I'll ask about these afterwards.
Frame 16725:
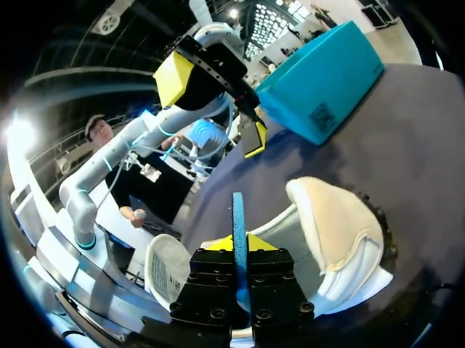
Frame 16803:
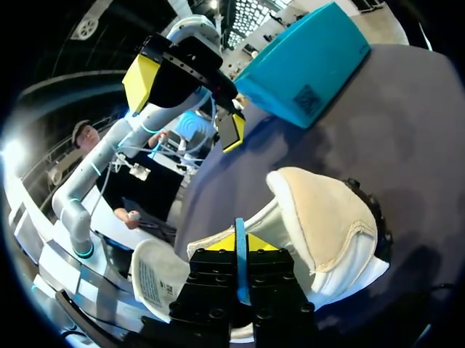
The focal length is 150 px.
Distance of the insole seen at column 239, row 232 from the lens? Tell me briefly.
Around 0.110 m.

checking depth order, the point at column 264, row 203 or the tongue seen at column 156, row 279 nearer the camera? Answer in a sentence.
The closer one is the tongue seen at column 156, row 279.

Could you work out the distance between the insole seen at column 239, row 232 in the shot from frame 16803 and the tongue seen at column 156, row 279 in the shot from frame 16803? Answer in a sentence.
I get 0.076 m.

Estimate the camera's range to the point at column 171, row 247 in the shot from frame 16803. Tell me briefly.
Roughly 2.788 m from the viewpoint.

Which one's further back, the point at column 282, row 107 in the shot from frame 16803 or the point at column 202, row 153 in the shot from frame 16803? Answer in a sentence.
The point at column 202, row 153 in the shot from frame 16803 is further.

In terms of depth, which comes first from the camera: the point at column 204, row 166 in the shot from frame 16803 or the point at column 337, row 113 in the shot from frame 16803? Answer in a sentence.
The point at column 337, row 113 in the shot from frame 16803 is closer to the camera.

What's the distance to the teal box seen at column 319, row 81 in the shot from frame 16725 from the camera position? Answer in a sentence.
The teal box seen at column 319, row 81 in the shot from frame 16725 sits about 0.197 m away.

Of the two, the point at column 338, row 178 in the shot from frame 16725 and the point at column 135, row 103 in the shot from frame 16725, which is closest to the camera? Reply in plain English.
The point at column 338, row 178 in the shot from frame 16725, it seems.

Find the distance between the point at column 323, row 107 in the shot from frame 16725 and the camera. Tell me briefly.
Somewhere near 0.221 m.

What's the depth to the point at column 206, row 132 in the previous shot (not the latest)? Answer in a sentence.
The point at column 206, row 132 in the previous shot (not the latest) sits about 3.026 m away.

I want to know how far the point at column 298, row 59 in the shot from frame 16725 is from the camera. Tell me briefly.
Close to 0.447 m.

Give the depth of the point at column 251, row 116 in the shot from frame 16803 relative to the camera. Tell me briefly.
Maybe 0.575 m.

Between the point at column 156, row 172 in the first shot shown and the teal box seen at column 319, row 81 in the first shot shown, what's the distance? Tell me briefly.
Estimated: 0.982 m.

